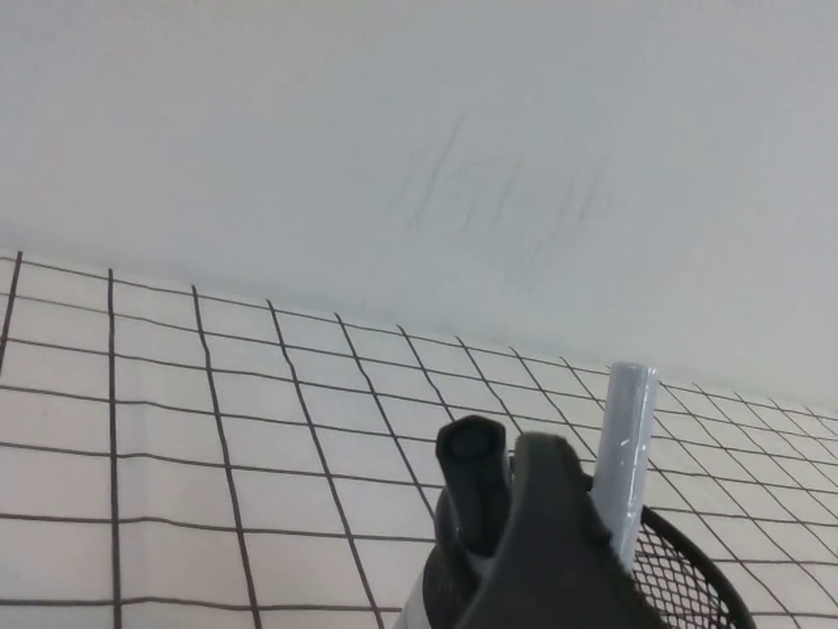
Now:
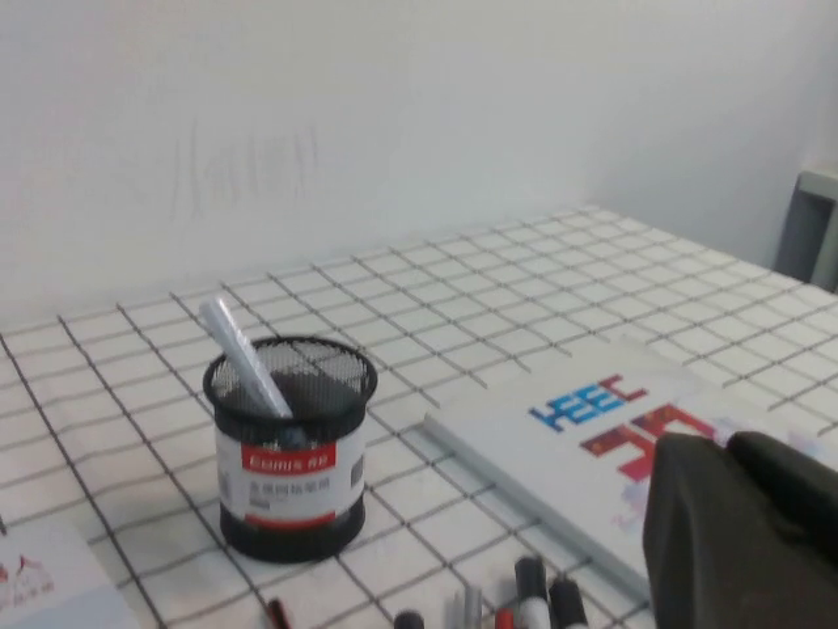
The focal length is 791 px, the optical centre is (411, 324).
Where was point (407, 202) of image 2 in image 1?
[658, 321]
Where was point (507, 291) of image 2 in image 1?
[774, 499]
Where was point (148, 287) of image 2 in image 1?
[312, 297]
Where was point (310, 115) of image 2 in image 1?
[601, 167]
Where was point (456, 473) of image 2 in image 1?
out of view
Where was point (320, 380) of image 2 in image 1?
hidden
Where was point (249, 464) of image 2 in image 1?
out of view
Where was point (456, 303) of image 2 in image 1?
[705, 487]
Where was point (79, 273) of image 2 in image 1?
[241, 244]
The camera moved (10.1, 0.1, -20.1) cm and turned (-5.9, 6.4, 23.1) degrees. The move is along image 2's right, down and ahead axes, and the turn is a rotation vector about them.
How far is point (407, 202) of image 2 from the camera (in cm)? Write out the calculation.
In image 1: (658, 321)
Lens distortion: small
Corrected for the turn = (658, 321) rotated by (5.9, -6.4, -23.1) degrees = (532, 164)
Shift in x = 532 - 407 = 125 px
Pixels from centre = 532 - 411 = 121 px
Depth = (focal length × move right - pixels from centre × move ahead) / shift = (791 × 10.1 - 121 × (-20.1)) / 125 = (7989.1 - (-2432.1)) / 125 = 10421.2 / 125 = 83.4 cm
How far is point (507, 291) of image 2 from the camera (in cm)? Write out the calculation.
In image 1: (774, 499)
Lens distortion: small
Corrected for the turn = (774, 499) rotated by (5.9, -6.4, -23.1) degrees = (693, 281)
Shift in x = 693 - 507 = 186 px
Pixels from centre = 693 - 411 = 282 px
Depth = (focal length × move right - pixels from centre × move ahead) / shift = (791 × 10.1 - 282 × (-20.1)) / 186 = (7989.1 - (-5668.2)) / 186 = 13657.3 / 186 = 73.4 cm
